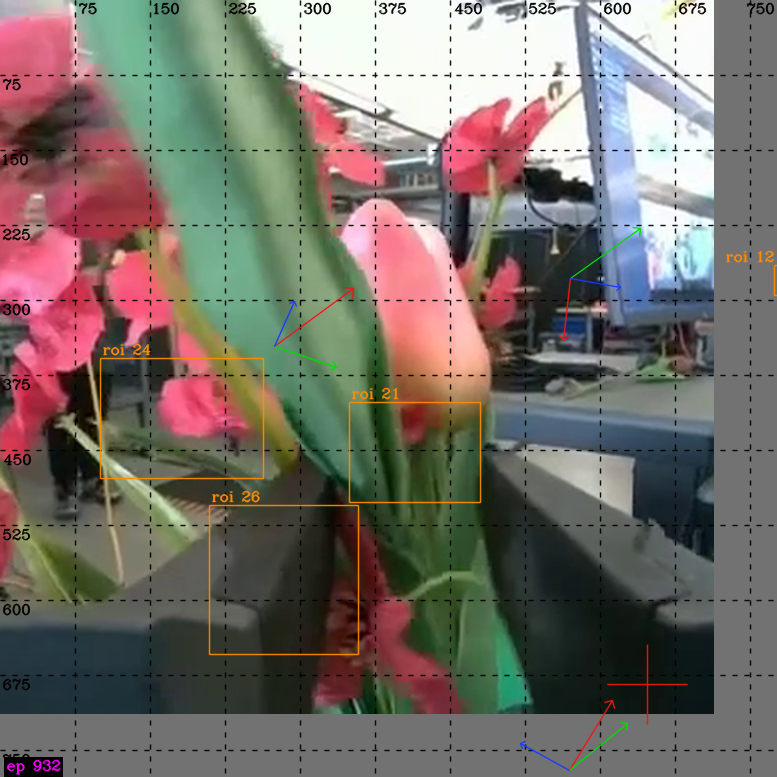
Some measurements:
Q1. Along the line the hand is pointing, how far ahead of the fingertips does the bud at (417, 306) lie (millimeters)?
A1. 10 mm

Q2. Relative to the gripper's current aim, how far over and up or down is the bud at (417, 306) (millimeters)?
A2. 1 mm to the right, then 27 mm up

